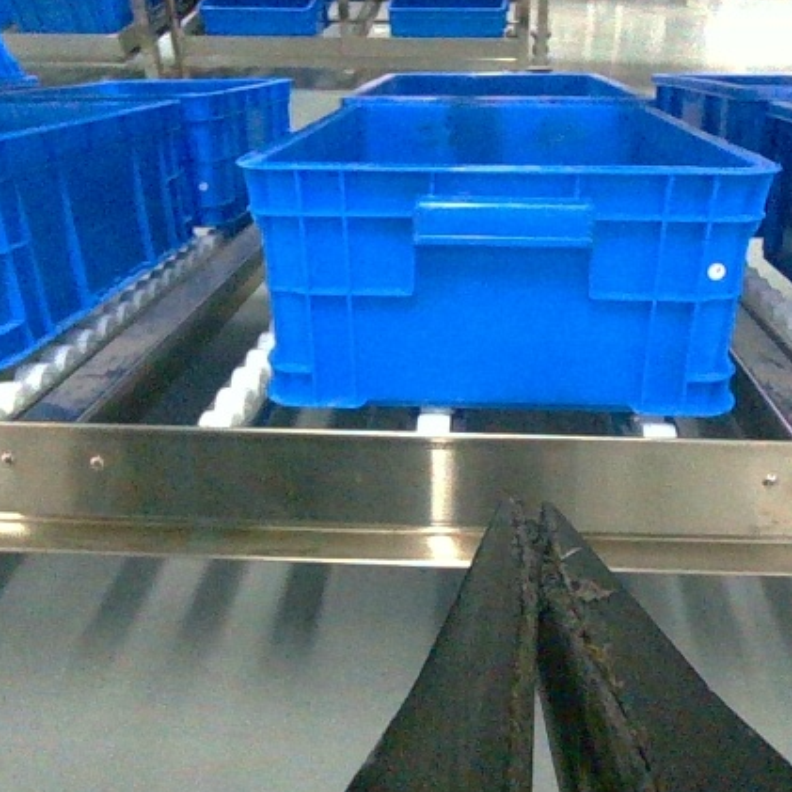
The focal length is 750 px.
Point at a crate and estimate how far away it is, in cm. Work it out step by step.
Location: (482, 253)
Edge pixels: (266, 249), (743, 260)
Size in the image = √((743 - 266)² + (260 - 249)²) = 477 px
Real size ≈ 28.9 cm
Distance from the camera = focal length × real size / size in the image = 750 × 28.9 / 477 = 45.4 cm
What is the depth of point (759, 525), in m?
0.456
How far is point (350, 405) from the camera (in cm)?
50.9
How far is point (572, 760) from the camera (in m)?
0.070
